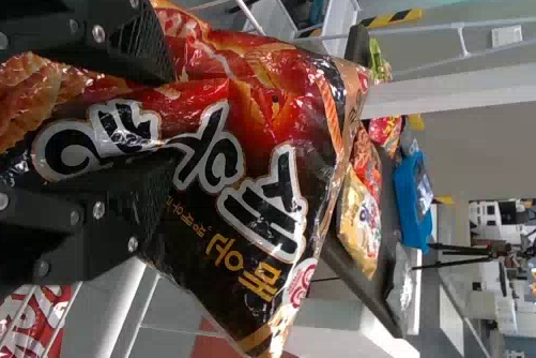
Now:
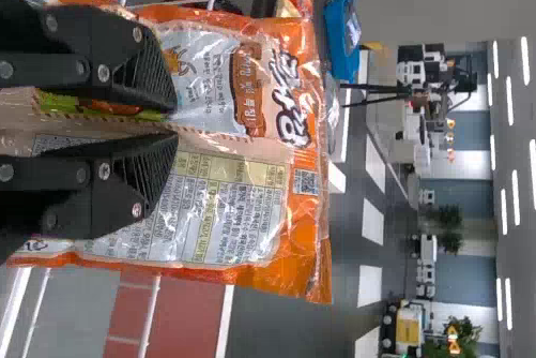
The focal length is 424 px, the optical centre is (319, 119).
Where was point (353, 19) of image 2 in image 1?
[424, 182]
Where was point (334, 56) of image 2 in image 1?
[404, 224]
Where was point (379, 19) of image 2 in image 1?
[450, 173]
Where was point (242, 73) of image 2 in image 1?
moved
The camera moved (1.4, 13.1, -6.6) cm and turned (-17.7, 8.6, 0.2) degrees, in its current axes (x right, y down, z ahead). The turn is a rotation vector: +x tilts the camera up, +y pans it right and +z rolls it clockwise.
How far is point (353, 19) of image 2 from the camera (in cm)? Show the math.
Match in image 1: (424, 182)
Lens distortion: small
Corrected for the turn = (424, 182) rotated by (17.7, -8.6, -0.2) degrees = (358, 50)
Shift in y = 50 − 19 = 31 px
Pixels from centre = 50 − 119 = -69 px
Depth = (focal length × move down − pixels from centre × move ahead) / shift = (424 × 13.1 − (-69) × (-6.6)) / 31 = (5554.4 − 455.4) / 31 = 5099 / 31 = 164.5 cm
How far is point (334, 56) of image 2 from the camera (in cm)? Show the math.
Match in image 1: (404, 224)
Lens distortion: small
Corrected for the turn = (404, 224) rotated by (17.7, -8.6, -0.2) degrees = (338, 90)
Shift in y = 90 − 56 = 34 px
Pixels from centre = 90 − 119 = -29 px
Depth = (focal length × move down − pixels from centre × move ahead) / shift = (424 × 13.1 − (-29) × (-6.6)) / 34 = (5554.4 − 191.4) / 34 = 5363 / 34 = 157.7 cm
